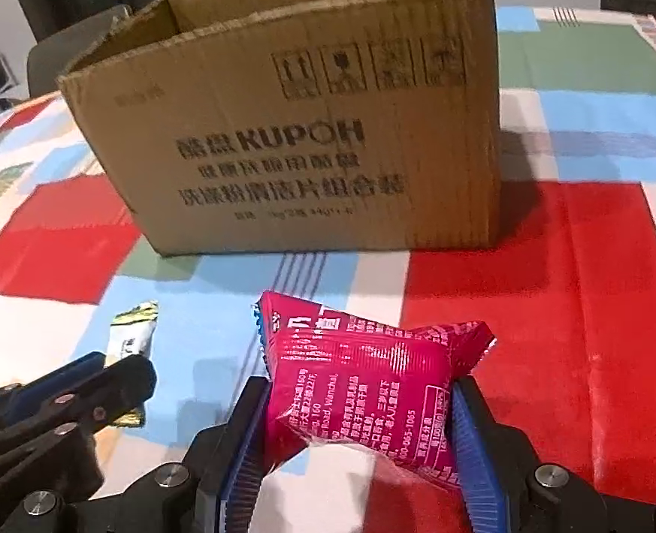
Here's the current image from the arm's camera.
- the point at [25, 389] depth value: 148 millimetres
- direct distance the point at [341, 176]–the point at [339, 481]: 148 millimetres
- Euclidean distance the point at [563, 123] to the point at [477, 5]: 218 millimetres
